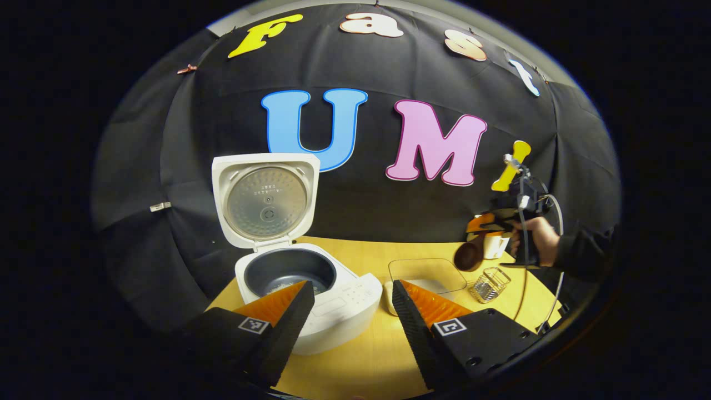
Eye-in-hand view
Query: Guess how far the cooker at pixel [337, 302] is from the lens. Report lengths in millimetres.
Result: 230 mm
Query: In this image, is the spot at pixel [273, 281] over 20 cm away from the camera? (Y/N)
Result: Y
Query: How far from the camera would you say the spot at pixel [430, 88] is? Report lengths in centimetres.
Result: 41.1 cm
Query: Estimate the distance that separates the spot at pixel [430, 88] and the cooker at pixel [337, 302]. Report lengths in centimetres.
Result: 66.7 cm
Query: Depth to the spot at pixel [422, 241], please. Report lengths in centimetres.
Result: 75.2 cm
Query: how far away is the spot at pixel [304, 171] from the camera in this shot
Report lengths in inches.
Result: 15.4 in
